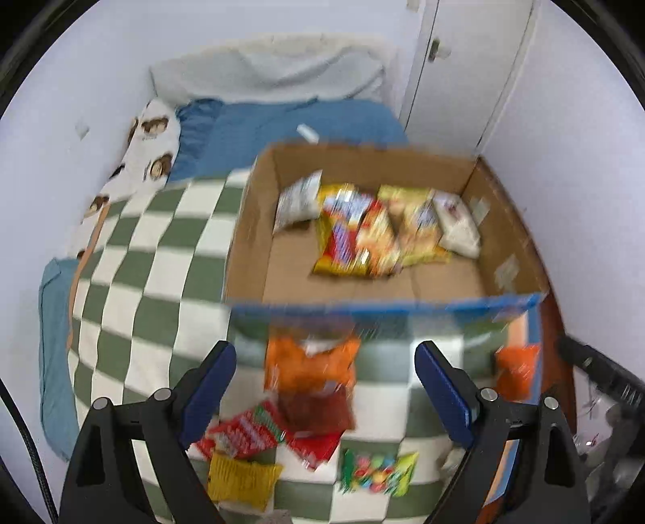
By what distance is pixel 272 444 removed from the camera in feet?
0.782

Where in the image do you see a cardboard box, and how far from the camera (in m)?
[250, 242], 0.265 m

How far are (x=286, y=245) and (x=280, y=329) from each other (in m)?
0.142

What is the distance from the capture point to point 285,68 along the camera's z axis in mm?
1067

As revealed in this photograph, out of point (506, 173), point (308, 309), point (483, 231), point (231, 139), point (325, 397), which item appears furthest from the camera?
point (506, 173)

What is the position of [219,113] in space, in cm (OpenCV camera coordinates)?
(-61.7, -93.9, 113.7)

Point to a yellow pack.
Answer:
(242, 480)

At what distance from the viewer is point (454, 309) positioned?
18.4 cm

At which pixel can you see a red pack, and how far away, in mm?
(245,435), 240 mm

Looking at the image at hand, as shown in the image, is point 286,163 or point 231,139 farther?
point 231,139

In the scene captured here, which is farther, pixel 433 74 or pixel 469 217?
pixel 433 74

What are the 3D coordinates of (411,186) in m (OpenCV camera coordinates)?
(0.140, -0.139, 0.365)

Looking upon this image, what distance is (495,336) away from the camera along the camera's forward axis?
0.277 metres

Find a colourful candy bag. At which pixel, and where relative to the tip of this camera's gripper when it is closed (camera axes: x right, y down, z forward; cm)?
[374,472], offset (6.1, 20.5, 9.2)

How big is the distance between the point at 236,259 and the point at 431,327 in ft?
0.672

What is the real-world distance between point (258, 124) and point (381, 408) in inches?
52.15

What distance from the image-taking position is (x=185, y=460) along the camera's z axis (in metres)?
0.044

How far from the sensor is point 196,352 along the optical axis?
273 mm

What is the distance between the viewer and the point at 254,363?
0.276 meters

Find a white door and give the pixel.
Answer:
[464, 64]

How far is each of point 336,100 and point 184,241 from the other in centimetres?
139.8

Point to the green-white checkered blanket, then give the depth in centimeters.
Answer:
(152, 266), 31.6 centimeters

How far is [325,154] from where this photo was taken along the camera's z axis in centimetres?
32.4
